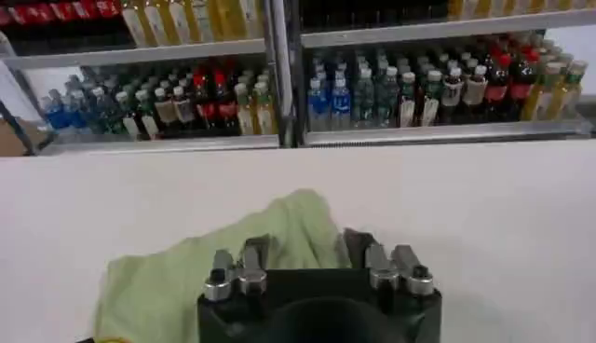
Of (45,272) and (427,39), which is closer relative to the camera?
(45,272)

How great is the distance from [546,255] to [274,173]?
22.1 cm

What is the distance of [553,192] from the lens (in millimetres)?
250

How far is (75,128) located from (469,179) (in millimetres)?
1352

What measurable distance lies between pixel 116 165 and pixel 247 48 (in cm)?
71.5

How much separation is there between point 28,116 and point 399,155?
2329mm

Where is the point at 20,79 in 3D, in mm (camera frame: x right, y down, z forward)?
(-1566, -543, 1698)

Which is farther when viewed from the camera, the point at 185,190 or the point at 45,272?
the point at 185,190

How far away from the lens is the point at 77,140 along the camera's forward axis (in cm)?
118.4

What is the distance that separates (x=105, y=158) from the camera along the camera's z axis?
13.65 inches

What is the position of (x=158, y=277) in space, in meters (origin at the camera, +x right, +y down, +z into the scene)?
(-0.102, 0.071, 0.218)

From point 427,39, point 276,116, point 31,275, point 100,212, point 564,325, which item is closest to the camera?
point 564,325

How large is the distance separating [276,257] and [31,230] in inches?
8.66

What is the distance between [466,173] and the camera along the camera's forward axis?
27.7cm

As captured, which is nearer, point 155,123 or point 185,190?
point 185,190

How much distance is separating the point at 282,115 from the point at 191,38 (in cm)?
36.9

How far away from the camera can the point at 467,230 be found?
8.95 inches

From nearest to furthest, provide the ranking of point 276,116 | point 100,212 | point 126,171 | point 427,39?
point 100,212 → point 126,171 → point 276,116 → point 427,39

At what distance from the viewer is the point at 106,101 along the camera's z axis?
3.559ft

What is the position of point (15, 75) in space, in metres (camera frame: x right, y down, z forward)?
(-1.565, -0.559, 1.671)

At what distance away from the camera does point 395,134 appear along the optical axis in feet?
3.34

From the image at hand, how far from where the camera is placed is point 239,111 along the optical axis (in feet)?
3.54

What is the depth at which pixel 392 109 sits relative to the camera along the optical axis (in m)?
1.04
